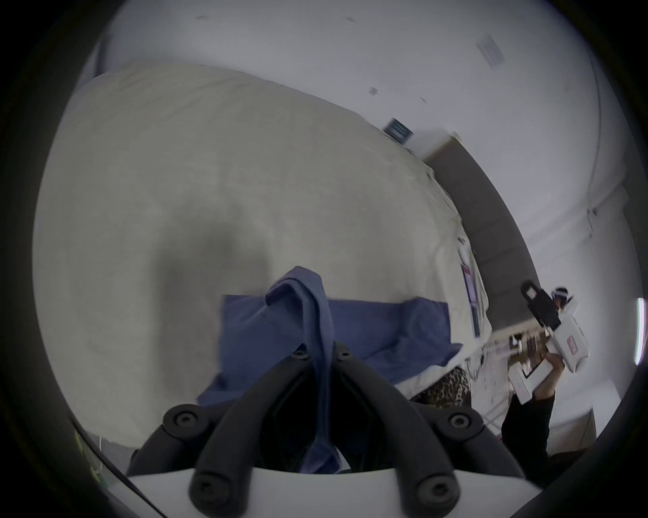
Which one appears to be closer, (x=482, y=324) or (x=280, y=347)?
(x=280, y=347)

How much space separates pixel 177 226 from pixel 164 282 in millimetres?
83

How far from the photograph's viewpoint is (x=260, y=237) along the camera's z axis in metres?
0.281

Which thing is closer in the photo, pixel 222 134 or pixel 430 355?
pixel 222 134

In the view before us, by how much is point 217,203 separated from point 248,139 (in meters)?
0.198

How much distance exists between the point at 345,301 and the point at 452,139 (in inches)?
50.92

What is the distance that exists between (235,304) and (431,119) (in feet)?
4.561

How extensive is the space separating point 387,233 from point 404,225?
0.350ft

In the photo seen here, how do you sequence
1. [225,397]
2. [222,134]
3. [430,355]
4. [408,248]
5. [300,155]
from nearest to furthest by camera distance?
[225,397]
[222,134]
[430,355]
[300,155]
[408,248]

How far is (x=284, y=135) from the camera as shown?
16.44 inches

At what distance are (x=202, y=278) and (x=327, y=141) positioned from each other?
1.684ft

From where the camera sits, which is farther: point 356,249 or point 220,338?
point 356,249

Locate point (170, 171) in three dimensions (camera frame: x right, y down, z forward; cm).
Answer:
(-26.0, -14.8, 23.0)

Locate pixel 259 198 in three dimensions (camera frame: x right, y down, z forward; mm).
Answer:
(-112, -105, 306)

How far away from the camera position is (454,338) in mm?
470

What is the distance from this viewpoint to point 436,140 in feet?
3.300

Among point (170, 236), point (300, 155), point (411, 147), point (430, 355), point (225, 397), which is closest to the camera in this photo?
point (225, 397)

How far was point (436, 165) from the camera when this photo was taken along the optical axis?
0.988 metres

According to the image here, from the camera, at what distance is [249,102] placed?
419mm

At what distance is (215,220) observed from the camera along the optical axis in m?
0.251

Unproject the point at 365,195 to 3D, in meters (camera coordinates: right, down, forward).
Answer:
(0.107, -0.169, 0.481)

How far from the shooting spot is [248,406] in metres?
0.051

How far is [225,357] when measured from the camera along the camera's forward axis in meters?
0.191
